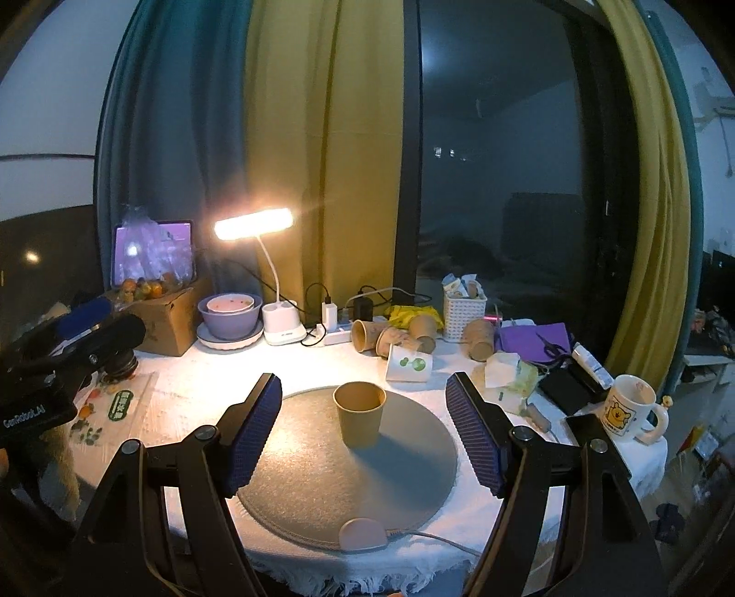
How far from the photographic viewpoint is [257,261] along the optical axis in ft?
2.21

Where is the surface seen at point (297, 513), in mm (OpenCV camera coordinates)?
(-75, 246, 253)

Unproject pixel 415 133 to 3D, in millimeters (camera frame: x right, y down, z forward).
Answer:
(142, -448, 655)

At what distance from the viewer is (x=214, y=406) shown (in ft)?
1.38

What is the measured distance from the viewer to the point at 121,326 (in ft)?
0.36

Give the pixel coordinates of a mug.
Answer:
(630, 409)

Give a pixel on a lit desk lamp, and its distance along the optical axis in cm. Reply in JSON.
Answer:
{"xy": [280, 322], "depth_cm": 68.9}

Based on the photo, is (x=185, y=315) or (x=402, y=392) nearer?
(x=402, y=392)

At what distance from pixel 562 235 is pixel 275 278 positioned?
104.1 cm

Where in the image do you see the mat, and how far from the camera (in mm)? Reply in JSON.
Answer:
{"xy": [322, 482], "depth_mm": 301}

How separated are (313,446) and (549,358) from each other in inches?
20.16

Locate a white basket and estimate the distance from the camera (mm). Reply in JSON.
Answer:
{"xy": [464, 315], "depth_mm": 659}

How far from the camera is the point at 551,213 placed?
853mm

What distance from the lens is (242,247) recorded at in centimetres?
66.3

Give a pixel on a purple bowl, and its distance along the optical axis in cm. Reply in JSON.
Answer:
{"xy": [230, 319], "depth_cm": 59.2}

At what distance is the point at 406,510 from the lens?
0.26 m

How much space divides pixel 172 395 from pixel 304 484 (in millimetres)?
312

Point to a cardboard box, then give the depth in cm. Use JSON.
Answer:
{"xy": [166, 317], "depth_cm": 50.5}

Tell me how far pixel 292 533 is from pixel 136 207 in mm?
825

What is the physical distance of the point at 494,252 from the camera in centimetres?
83.3

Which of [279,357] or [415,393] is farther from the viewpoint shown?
[279,357]

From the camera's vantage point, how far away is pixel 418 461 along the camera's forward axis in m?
0.34

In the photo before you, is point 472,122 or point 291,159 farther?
point 472,122
